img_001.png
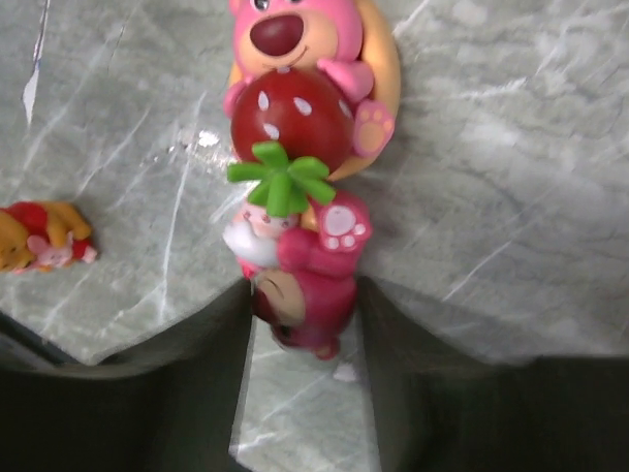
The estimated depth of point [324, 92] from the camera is 9.3 cm.
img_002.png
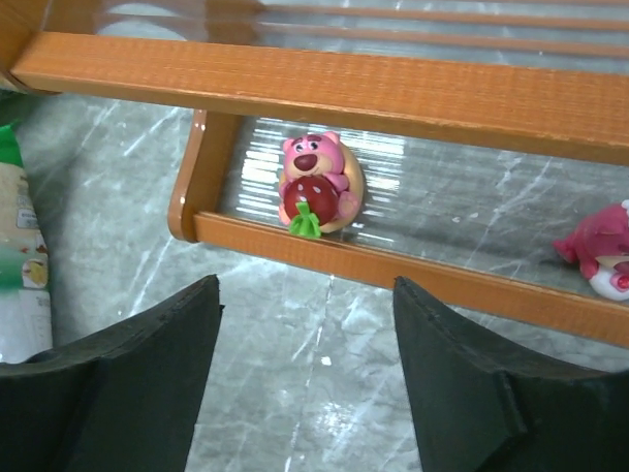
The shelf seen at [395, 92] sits 10.7 cm from the camera.
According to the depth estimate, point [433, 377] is 9.6 cm from the camera.
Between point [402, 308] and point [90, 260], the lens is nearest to point [402, 308].
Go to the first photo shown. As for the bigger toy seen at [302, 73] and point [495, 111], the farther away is point [495, 111].
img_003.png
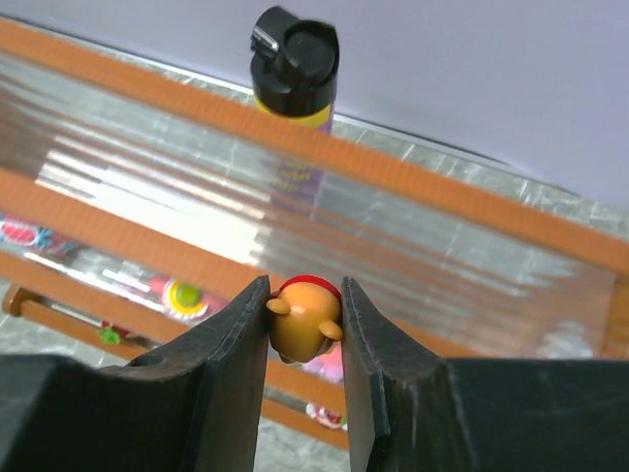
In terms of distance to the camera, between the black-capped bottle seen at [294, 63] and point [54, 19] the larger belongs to point [54, 19].
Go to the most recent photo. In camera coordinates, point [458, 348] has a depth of 20.4 cm.
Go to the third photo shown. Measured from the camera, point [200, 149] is 23.0 cm away.
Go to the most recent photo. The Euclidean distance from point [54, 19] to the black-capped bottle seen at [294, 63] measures 52.7 cm.
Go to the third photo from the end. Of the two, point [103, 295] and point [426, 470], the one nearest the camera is point [426, 470].
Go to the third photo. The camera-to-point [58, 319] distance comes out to 45.0 cm.
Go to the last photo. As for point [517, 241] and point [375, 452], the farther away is point [517, 241].
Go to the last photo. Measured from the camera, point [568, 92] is 42.0 cm away.
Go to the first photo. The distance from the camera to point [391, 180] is 13.9 cm.
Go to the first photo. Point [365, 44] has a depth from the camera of 10.8 cm.
